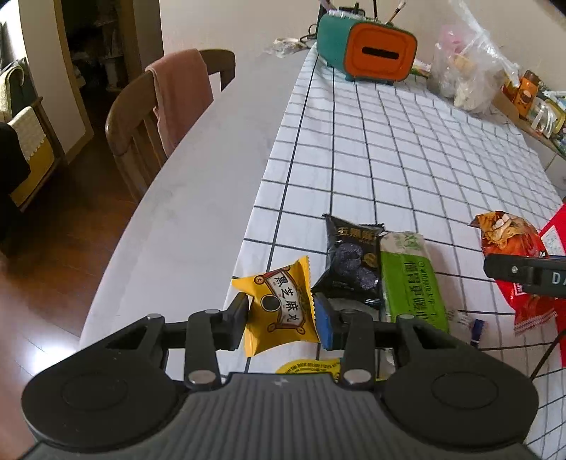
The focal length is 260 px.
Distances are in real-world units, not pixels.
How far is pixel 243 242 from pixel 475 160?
42.4 cm

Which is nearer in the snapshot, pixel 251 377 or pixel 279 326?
pixel 251 377

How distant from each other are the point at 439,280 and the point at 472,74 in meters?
0.56

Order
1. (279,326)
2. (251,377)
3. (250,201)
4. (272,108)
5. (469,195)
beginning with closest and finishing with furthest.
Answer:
(251,377)
(279,326)
(250,201)
(469,195)
(272,108)

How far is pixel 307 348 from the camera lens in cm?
17.8

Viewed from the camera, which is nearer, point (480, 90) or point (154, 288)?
point (154, 288)

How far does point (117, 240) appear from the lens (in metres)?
1.11

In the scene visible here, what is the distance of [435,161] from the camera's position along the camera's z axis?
337 millimetres

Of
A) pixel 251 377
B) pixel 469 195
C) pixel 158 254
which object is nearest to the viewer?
pixel 251 377

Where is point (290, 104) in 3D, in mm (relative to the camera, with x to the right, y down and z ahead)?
(16, -210, 386)

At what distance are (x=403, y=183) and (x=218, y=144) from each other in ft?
0.77

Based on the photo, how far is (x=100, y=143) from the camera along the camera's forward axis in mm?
1577

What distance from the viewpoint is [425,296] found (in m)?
0.17

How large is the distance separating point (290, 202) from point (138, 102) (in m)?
0.39

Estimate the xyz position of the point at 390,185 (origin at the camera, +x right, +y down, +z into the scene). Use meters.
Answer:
(0.129, -0.059, 0.290)

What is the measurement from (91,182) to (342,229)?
1.72 m

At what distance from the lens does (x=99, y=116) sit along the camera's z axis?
184.6 cm

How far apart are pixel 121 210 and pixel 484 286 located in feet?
4.85

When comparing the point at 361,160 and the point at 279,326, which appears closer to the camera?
the point at 279,326

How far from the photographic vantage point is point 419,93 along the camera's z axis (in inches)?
19.96

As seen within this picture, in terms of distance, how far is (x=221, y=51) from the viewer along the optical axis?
55.7 centimetres

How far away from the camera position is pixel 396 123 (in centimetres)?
39.0

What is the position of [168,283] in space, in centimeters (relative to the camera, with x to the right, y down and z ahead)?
(-9.2, 3.9, 20.2)
